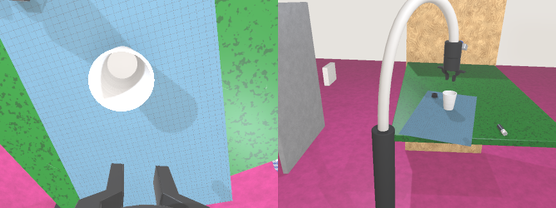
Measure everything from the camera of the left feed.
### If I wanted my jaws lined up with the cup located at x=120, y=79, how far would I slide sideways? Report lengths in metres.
left by 0.016m

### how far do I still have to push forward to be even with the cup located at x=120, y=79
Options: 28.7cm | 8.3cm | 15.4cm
15.4cm

